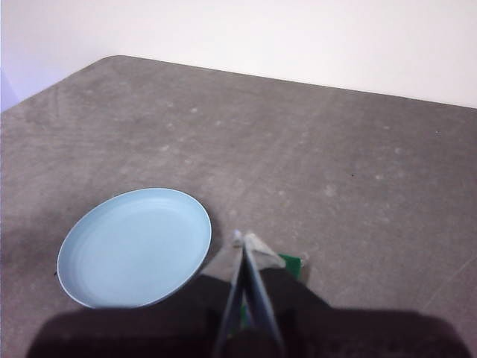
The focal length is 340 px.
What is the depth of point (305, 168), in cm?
57.6
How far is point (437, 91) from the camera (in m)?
0.689
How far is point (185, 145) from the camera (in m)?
0.653
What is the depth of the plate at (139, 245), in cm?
43.4
